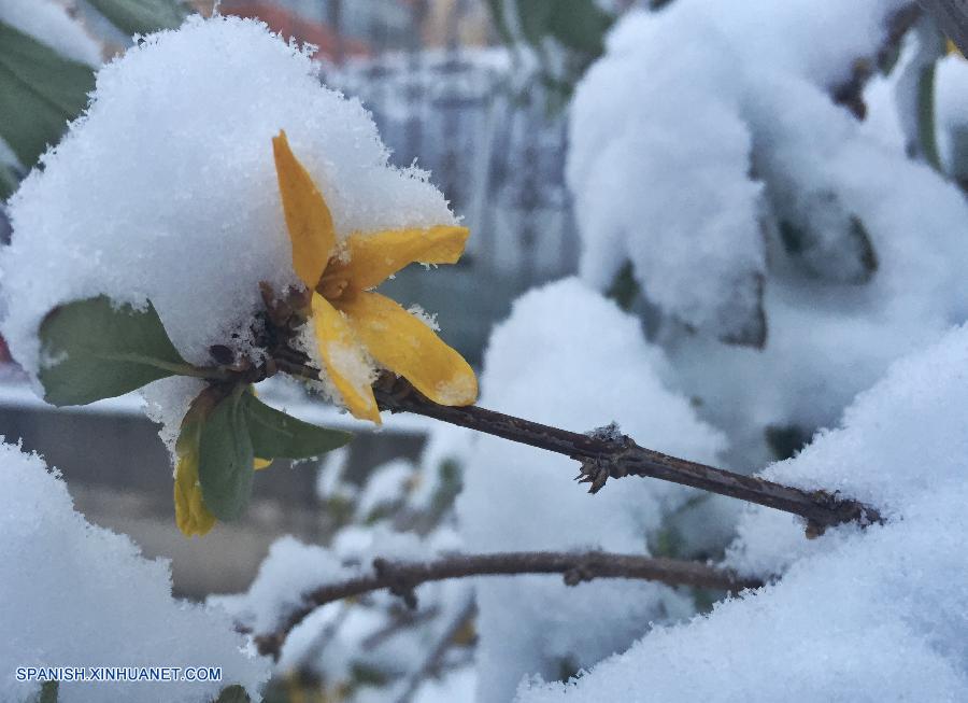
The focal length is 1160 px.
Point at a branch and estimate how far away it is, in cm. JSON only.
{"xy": [616, 454], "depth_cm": 13.6}
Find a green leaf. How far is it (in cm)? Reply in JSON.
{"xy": [103, 351], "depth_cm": 12.3}
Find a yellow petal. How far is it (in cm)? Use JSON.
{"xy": [303, 214], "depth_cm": 12.7}
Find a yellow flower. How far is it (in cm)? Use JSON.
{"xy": [365, 308], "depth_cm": 13.4}
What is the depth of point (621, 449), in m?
0.136
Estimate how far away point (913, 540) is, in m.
0.142
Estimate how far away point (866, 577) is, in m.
0.140
